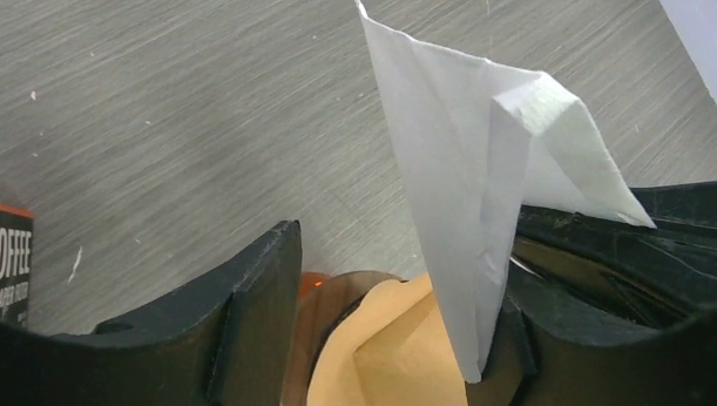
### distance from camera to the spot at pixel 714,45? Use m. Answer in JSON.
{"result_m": 0.597}

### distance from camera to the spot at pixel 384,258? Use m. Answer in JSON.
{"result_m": 0.441}

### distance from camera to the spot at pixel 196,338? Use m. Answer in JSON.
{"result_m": 0.070}

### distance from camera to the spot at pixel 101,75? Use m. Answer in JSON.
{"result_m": 0.378}

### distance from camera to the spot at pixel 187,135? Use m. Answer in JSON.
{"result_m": 0.395}

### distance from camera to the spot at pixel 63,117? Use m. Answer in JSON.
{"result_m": 0.368}

